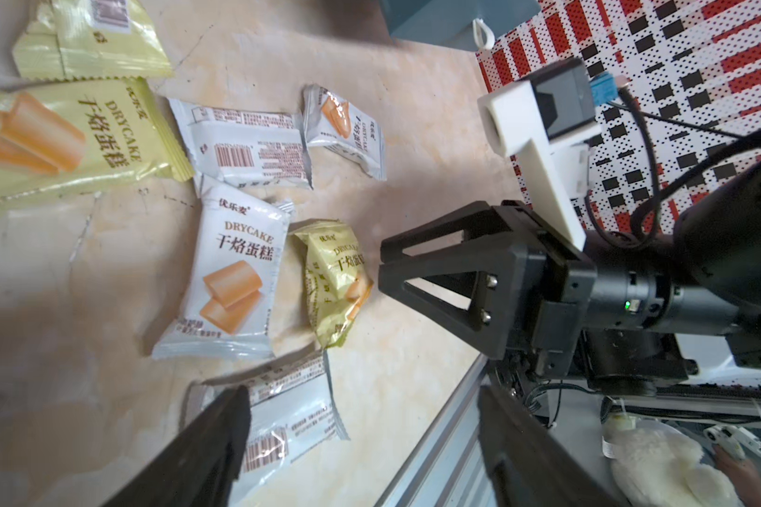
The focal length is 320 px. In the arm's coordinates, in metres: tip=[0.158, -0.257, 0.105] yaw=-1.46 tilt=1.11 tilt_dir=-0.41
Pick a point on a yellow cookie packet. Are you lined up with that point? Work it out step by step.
Yellow cookie packet: pixel (90, 36)
Going straight down, the gripper lands at: (225, 392)
Offset right in the picture ≈ -0.093 m
Offset up in the picture ≈ 0.131 m
Picture right, in the arm's axes = (cos(yaw), sin(yaw)) = (cos(-1.46), sin(-1.46)) = (0.111, -0.994)
Picture up, in the arm's axes = (-sin(yaw), cos(yaw)) = (0.994, 0.111)
Move = offset right · picture right + offset up · picture up = -0.093 · (0.111, -0.994) + 0.131 · (0.994, 0.111) = (0.120, 0.107) m
Goal = tip + move = (0.158, -0.257) + (0.120, 0.107) = (0.278, -0.150) m
Distance to move = √(0.120² + 0.107²) = 0.161 m
Lined up (within 0.02 m)? 0.161 ≥ 0.02, so no
